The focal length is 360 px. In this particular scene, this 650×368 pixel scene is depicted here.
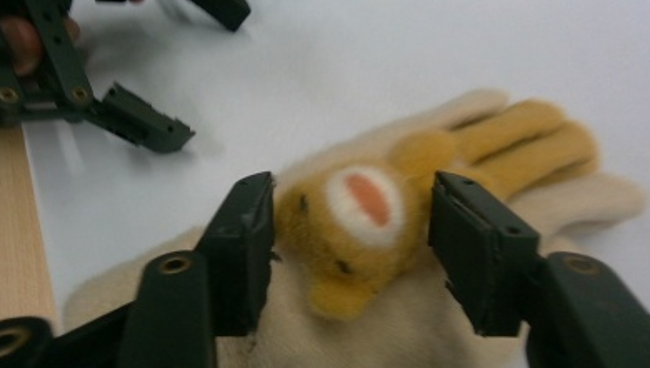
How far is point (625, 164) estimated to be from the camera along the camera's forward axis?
167mm

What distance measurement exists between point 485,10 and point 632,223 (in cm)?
15.0

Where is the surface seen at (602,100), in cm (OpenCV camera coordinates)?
(14.4, -4.3, 18.7)

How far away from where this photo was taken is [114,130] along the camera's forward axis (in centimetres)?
15.5

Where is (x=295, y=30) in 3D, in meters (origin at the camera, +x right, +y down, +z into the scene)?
(-0.018, -0.096, 0.226)

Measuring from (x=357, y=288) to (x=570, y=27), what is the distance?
224mm

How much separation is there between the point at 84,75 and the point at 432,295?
0.507 ft

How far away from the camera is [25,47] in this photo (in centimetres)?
13.8

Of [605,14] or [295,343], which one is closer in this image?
[295,343]

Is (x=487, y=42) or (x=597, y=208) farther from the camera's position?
(x=487, y=42)

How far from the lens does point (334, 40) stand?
8.63 inches

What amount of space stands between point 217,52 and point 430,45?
0.421ft

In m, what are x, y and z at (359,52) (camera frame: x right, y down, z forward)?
(0.020, -0.078, 0.213)

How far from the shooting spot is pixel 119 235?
0.161 metres

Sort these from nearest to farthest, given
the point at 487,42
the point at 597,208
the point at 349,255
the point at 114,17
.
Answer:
the point at 349,255 → the point at 597,208 → the point at 487,42 → the point at 114,17

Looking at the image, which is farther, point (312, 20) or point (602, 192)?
point (312, 20)

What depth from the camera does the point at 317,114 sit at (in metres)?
0.192

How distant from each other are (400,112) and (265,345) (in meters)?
0.135

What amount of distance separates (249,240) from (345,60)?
16.4cm

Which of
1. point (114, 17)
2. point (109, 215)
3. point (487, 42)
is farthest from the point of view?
point (114, 17)

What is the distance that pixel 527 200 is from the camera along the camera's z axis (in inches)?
4.95

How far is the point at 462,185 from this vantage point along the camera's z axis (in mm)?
91

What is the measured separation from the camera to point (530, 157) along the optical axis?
0.131 meters
